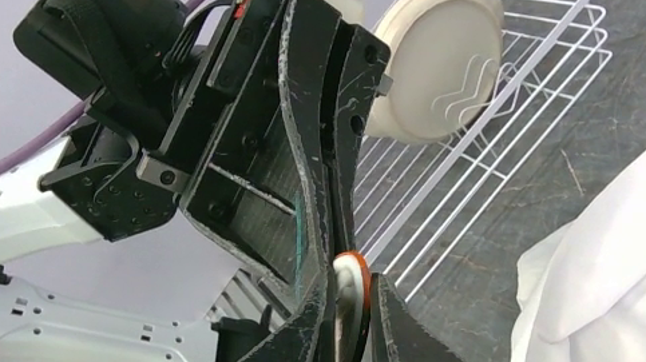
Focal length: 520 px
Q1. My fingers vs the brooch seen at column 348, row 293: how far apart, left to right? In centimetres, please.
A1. left by 0.2 cm

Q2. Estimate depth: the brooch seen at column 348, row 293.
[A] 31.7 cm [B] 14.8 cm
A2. B

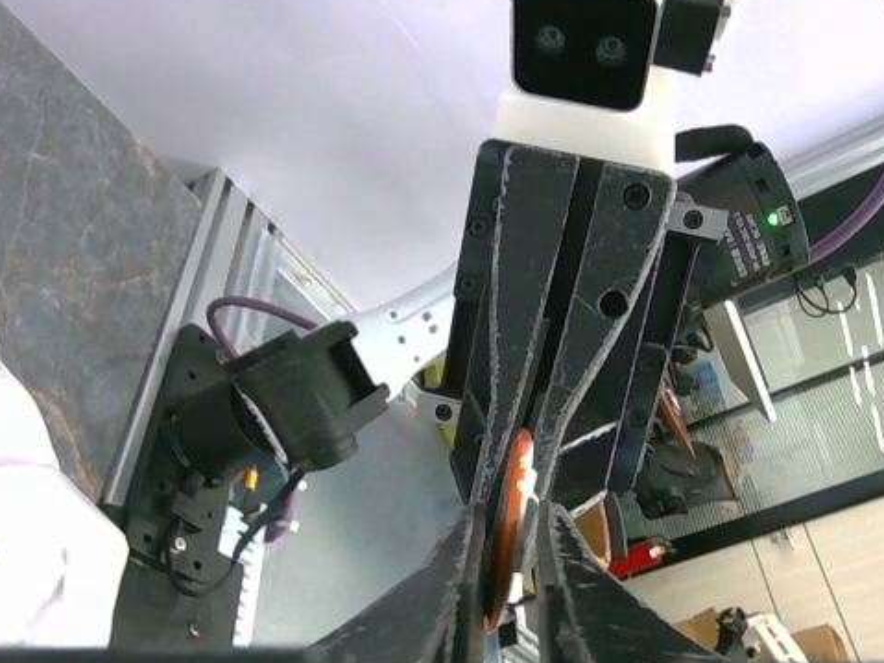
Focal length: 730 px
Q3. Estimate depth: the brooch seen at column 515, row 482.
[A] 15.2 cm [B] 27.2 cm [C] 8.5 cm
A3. A

